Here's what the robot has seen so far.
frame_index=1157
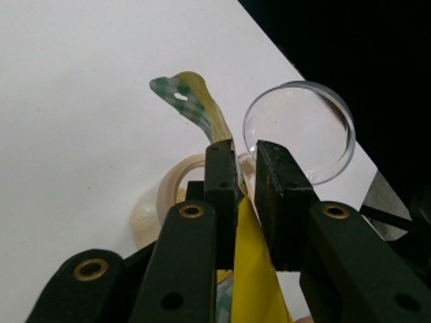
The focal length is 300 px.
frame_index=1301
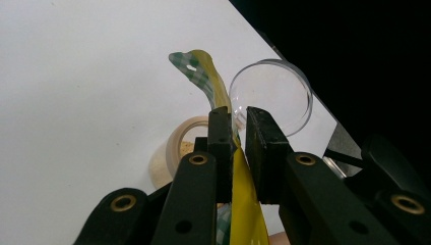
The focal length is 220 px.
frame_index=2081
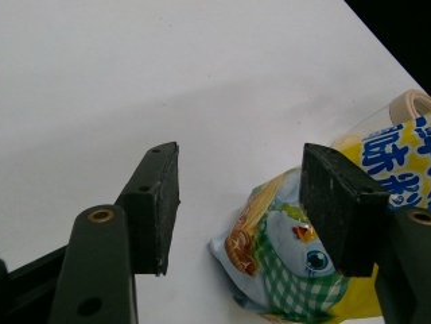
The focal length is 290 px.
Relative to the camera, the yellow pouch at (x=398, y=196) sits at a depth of 5 inches.
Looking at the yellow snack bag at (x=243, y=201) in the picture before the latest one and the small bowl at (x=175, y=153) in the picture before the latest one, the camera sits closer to the yellow snack bag.
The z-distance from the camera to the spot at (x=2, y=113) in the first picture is 10 inches.
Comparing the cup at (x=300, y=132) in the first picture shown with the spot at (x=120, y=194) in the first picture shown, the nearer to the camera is the cup at (x=300, y=132) in the first picture shown.
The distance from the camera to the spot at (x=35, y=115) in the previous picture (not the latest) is 10 inches.
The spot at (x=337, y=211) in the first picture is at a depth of 3 inches.
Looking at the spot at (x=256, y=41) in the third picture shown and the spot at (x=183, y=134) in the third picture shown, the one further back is the spot at (x=256, y=41) in the third picture shown.
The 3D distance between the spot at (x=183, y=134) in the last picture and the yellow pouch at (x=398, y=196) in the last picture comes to 6 inches.
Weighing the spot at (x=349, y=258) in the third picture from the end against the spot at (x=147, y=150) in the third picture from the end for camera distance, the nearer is the spot at (x=349, y=258) in the third picture from the end.
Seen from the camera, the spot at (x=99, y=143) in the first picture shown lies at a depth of 11 inches.
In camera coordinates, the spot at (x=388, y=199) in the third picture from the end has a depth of 62 inches.
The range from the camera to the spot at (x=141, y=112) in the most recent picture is 9 inches.
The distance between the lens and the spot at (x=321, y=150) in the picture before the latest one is 17 inches.
